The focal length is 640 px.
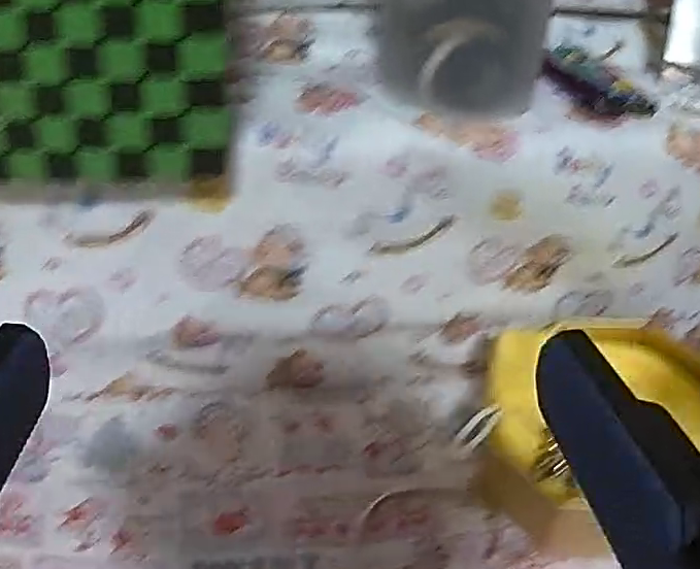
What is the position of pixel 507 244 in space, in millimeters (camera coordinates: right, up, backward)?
(76, 17, -299)

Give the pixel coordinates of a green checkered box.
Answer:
(3,3)

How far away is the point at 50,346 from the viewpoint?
278mm

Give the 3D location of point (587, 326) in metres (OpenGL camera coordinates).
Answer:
(0.123, -0.026, -0.315)

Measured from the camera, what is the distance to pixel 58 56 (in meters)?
0.179

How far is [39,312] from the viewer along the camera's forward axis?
264 mm

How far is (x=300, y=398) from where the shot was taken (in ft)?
1.056

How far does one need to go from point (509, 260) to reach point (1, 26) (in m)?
0.245

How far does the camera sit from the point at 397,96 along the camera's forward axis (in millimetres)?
282

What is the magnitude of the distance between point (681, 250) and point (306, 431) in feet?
0.731

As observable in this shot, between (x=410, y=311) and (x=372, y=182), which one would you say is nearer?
(x=372, y=182)

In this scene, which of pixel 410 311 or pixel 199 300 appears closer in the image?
pixel 199 300

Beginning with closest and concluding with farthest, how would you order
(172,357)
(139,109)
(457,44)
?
(139,109), (457,44), (172,357)

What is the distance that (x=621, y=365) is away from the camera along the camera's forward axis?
31.0cm

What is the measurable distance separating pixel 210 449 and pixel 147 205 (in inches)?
4.80

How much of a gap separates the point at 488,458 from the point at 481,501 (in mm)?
28

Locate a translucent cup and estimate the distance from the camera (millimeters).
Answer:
[462, 3], 242 millimeters

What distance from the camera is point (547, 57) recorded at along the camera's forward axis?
0.328 metres

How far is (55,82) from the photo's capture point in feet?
0.607
